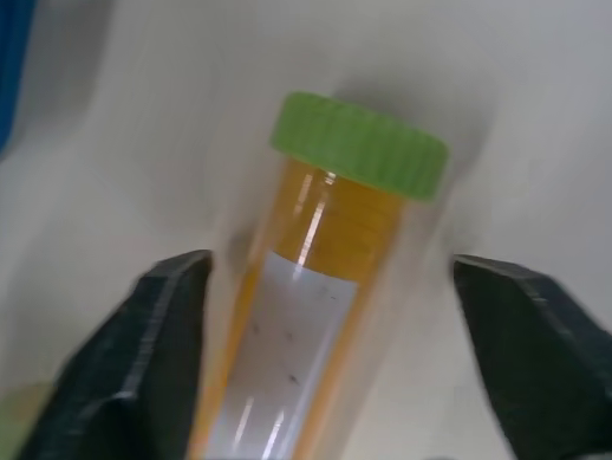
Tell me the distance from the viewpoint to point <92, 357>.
6.3 cm

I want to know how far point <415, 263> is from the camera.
11.0 cm

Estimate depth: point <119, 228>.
11.7 cm

